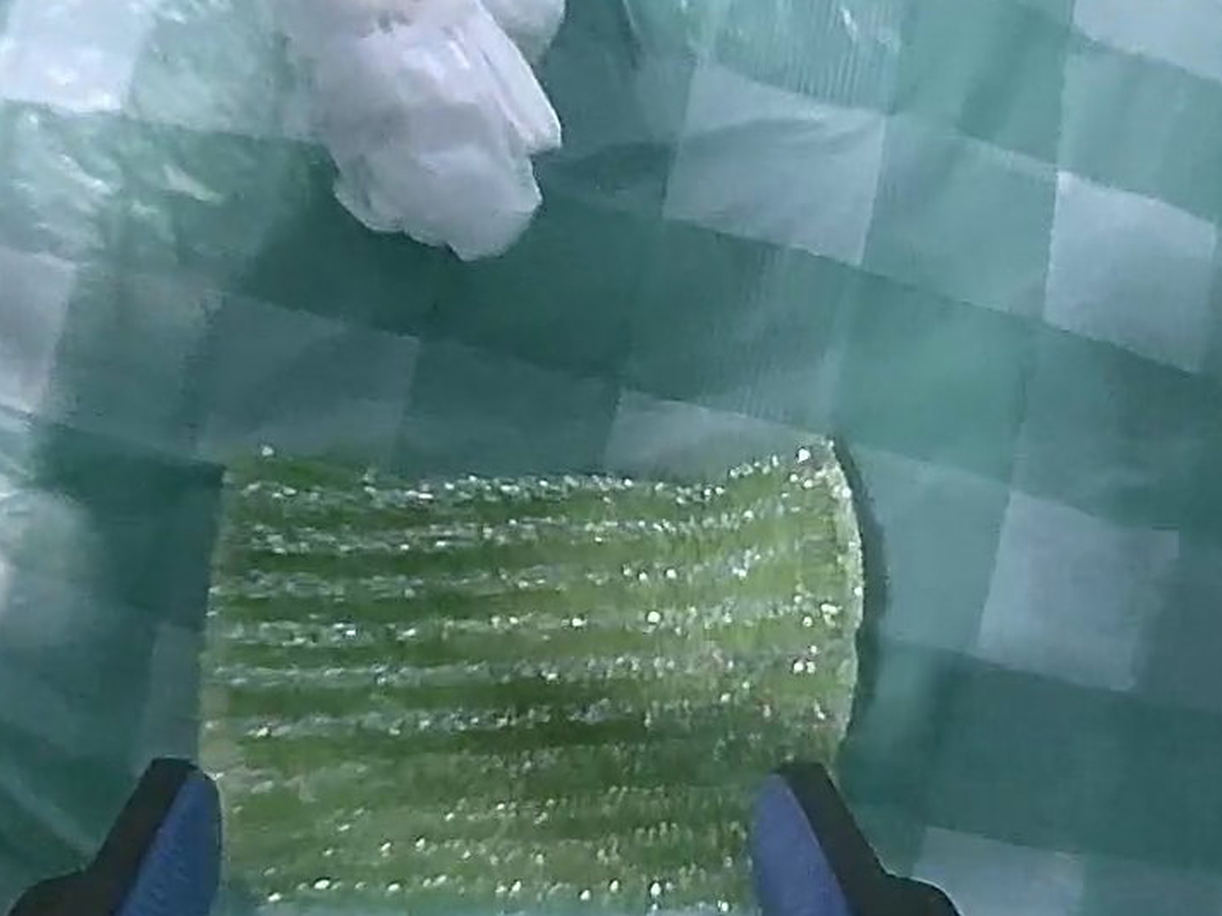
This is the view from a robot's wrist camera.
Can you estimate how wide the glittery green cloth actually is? 7.1 cm
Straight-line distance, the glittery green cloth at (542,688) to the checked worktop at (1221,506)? 12.8 cm
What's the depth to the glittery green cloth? 16.6 cm
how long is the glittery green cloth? 11.1 cm
